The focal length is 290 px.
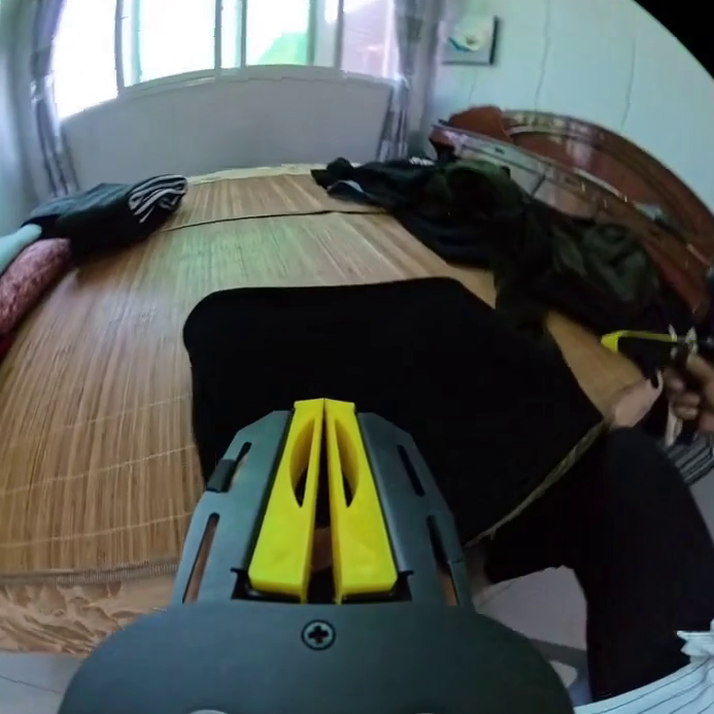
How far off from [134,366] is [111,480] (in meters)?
0.20

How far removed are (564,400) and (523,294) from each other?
0.38 m

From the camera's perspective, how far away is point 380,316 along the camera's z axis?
398 millimetres

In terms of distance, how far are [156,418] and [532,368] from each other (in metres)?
0.53

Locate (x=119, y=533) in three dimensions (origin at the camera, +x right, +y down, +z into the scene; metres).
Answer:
(-0.253, 0.178, 0.199)

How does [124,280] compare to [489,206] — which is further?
[489,206]

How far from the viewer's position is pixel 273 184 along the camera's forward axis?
1238 mm

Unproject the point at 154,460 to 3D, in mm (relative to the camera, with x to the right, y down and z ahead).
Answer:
(-239, 114, 270)

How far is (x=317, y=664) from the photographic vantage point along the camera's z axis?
3.1 centimetres

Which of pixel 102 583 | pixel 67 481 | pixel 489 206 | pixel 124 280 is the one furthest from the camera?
pixel 489 206

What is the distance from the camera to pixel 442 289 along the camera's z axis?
479 mm

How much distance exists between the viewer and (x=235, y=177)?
1.39m

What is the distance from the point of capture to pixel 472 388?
33.9cm

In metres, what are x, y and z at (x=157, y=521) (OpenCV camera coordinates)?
(-0.208, 0.166, 0.220)

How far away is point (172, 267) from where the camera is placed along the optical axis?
59.5cm

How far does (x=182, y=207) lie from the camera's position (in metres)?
0.96

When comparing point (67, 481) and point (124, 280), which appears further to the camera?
point (124, 280)

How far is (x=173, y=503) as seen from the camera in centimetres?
23.9

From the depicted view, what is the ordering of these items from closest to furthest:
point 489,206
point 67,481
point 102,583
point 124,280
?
1. point 102,583
2. point 67,481
3. point 124,280
4. point 489,206

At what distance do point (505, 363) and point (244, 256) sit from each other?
0.59 meters

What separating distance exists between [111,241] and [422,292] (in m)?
0.88

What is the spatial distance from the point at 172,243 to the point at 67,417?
1.944 ft

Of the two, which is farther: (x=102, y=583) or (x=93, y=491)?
(x=93, y=491)
